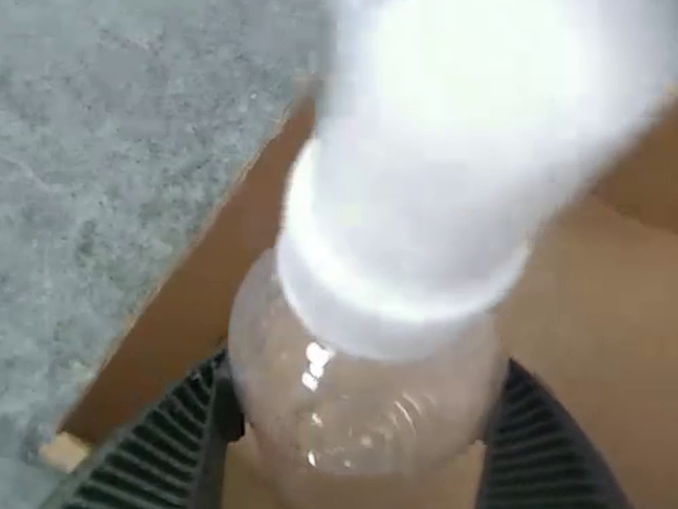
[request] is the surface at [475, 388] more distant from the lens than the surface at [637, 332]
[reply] no
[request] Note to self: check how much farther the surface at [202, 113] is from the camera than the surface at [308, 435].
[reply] 7.7 in
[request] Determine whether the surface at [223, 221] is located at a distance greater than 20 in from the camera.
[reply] no
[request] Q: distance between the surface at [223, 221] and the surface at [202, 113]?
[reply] 4.8 in
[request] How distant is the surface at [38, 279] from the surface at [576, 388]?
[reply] 8.6 in
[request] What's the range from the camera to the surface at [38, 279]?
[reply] 10.0 in
